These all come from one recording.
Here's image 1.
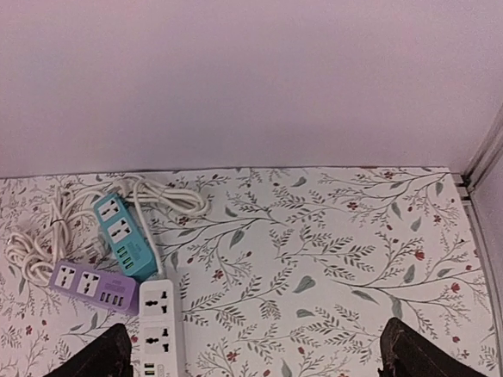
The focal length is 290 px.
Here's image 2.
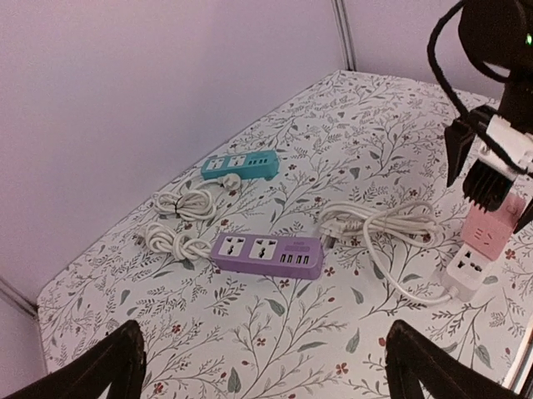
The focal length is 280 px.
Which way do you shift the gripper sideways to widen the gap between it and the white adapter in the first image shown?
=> right
